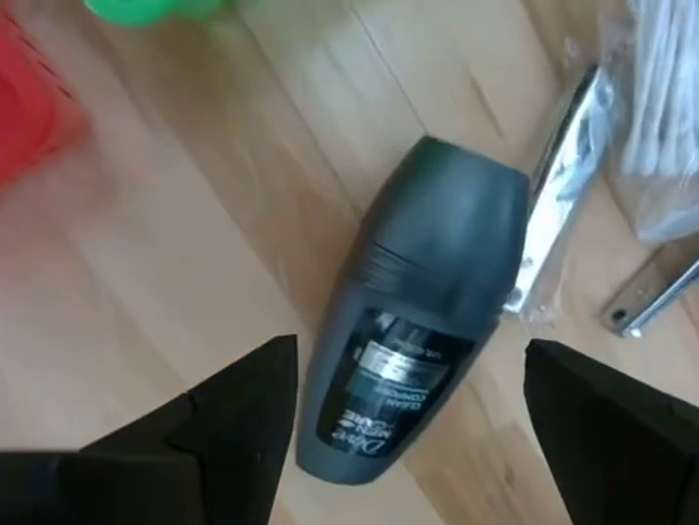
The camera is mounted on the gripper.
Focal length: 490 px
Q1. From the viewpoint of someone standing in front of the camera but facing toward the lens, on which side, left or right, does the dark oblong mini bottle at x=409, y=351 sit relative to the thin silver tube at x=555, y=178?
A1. Right.

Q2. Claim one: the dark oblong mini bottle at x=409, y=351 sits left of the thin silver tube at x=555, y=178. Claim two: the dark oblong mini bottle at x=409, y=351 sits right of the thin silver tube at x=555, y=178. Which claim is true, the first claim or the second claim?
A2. The first claim.

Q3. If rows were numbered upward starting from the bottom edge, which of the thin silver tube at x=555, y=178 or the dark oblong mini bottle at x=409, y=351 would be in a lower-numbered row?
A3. The dark oblong mini bottle.

